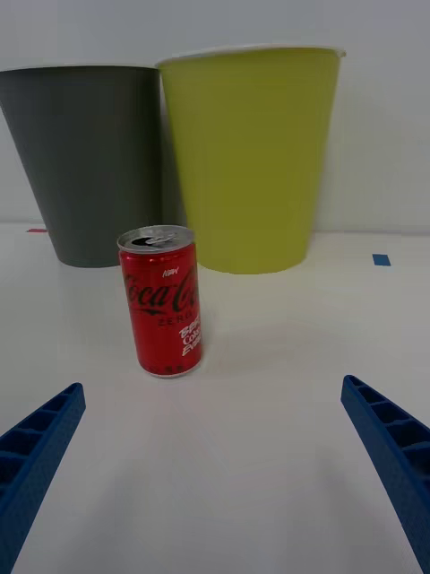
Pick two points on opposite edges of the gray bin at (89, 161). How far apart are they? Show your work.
True size ≈ 22.5 cm
Opposite edges: (75, 66), (110, 267)
Size in the image = √((110 - 75)² + (267 - 66)²) = 204 px
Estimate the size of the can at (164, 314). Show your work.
True size ≈ 11.0 cm
Opposite edges: (154, 225), (171, 376)
Size in the image = √((171 - 154)² + (376 - 225)²) = 152 px
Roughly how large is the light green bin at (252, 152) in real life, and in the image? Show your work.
True size ≈ 22.5 cm
Opposite edges: (251, 50), (258, 274)
Size in the image = √((258 - 251)² + (274 - 50)²) = 224 px
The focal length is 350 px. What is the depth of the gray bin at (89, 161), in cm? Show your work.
Distance = focal length × true size / size in the image = 350 × 22.5 / 204 = 38.6 cm
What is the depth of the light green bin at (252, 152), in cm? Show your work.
Distance = focal length × true size / size in the image = 350 × 22.5 / 224 = 35.2 cm
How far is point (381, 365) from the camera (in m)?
0.268
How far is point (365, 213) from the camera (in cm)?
53.1
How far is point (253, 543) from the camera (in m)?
0.160
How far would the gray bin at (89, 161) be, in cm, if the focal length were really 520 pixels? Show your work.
Distance = focal length × true size / size in the image = 520 × 22.5 / 204 = 57.4 cm
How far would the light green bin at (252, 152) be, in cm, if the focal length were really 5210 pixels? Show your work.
Distance = focal length × true size / size in the image = 5210 × 22.5 / 224 = 523.3 cm
